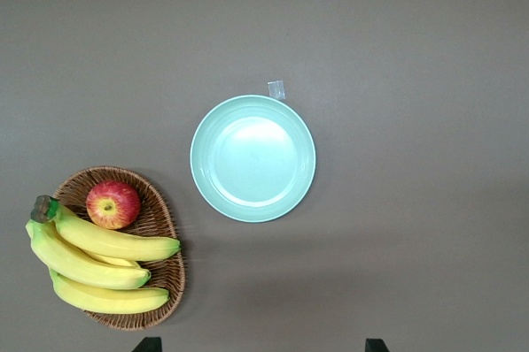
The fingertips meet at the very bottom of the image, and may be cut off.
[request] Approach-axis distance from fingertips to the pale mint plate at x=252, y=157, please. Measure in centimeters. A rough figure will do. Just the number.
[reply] 40
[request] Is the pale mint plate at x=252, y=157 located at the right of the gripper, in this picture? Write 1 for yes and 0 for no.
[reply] 0
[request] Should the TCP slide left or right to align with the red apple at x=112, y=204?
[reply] left
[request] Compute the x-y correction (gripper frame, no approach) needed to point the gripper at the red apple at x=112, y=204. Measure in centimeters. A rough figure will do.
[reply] 25 left; 5 up
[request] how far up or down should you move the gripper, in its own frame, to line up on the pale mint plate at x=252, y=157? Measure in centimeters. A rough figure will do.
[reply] 12 up
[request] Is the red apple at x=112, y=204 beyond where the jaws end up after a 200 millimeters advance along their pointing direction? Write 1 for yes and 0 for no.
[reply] 1
